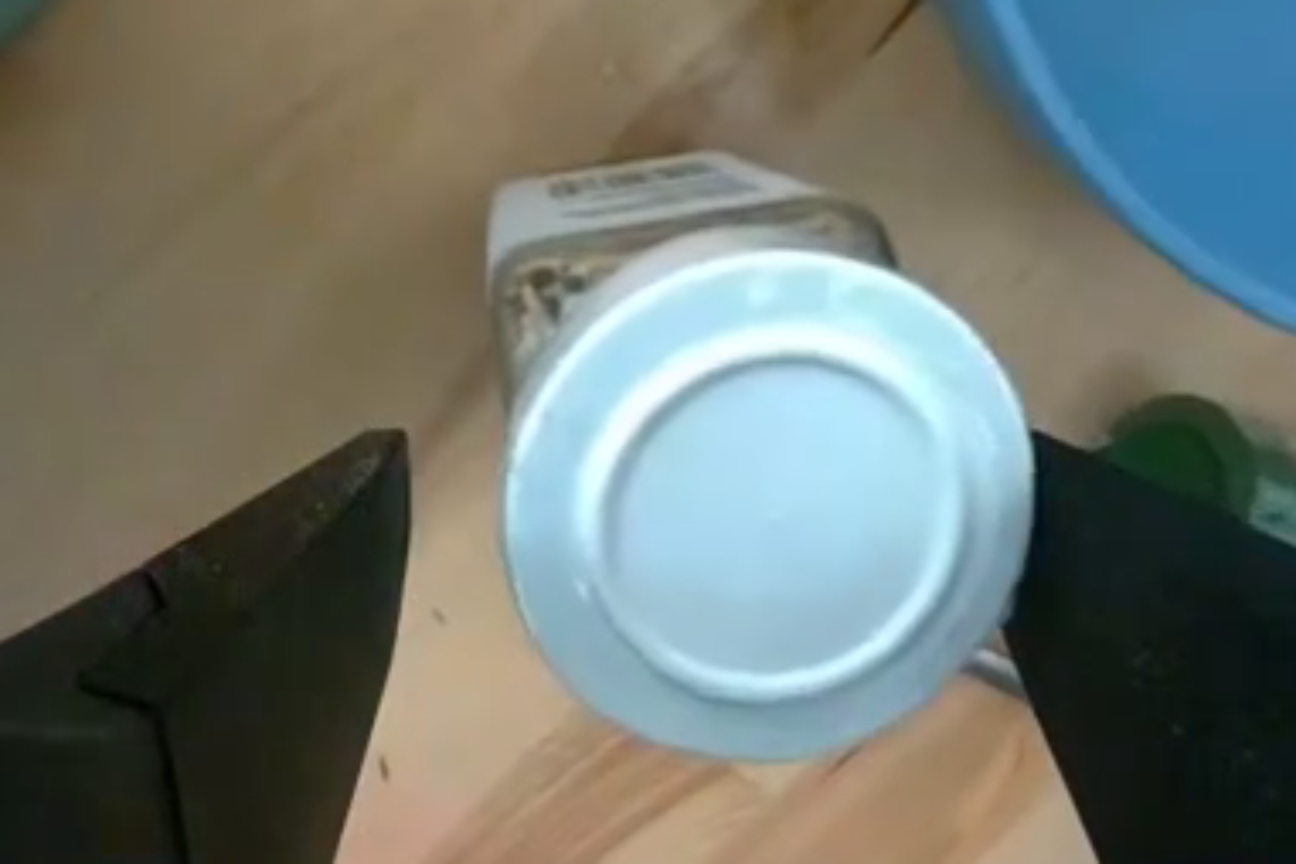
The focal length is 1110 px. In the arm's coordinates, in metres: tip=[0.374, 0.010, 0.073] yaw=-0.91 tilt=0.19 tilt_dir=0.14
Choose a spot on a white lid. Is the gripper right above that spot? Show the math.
White lid: pixel (767, 457)
Spot straight below the gripper: (699, 471)
Offset right in the picture: about 0.002 m
Offset up in the picture: about 0.009 m
Picture right, in the arm's axes = (cos(yaw), sin(yaw)) = (cos(-0.91), sin(-0.91)) = (0.614, -0.790)
Picture up, in the arm's axes = (-sin(yaw), cos(yaw)) = (0.790, 0.614)
Move = offset right * picture right + offset up * picture up = 0.002 * (0.614, -0.790) + 0.009 * (0.790, 0.614) = (0.008, 0.004) m
New position = tip + move = (0.374, 0.010) + (0.008, 0.004) = (0.382, 0.014) m
Length of the move = sqrt(0.008^2 + 0.004^2) = 0.009 m
Lined up (within 0.02 m)? 0.009 < 0.02, so yes
